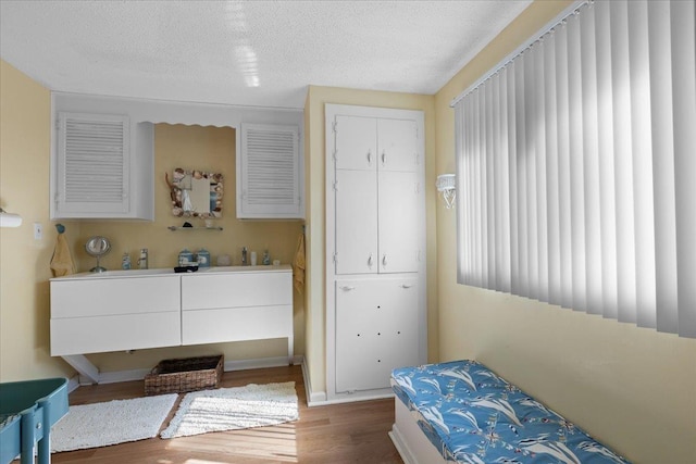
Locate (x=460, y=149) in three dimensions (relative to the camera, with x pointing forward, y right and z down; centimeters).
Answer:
(228, 80, -59)

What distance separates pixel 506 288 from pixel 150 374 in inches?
118

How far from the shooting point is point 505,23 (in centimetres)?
187

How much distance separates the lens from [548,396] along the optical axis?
1646 mm

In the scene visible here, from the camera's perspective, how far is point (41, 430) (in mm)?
1171

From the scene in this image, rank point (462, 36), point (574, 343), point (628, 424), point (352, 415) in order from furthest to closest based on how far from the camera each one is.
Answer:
point (352, 415) → point (462, 36) → point (574, 343) → point (628, 424)

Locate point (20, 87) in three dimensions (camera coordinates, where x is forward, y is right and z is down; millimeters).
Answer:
(2363, -2417, -1066)

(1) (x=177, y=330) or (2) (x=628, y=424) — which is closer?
(2) (x=628, y=424)

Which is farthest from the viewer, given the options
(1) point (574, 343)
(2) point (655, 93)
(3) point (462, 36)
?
(3) point (462, 36)

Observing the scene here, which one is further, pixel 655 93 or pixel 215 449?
pixel 215 449

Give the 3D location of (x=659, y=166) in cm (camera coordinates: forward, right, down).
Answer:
(106, 103, -22)

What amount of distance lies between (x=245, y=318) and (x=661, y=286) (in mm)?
2758

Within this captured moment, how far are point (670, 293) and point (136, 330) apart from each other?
3.35 m

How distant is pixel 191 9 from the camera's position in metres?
1.72

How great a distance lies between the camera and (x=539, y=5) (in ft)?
5.38

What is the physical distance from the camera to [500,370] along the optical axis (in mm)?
2002

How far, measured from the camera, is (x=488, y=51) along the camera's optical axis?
207cm

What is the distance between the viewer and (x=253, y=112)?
10.1ft

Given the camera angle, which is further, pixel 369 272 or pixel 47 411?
pixel 369 272

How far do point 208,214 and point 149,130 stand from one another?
38.0 inches

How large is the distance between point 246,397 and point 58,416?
158cm

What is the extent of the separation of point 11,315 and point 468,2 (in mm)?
3596

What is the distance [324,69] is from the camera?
2354mm
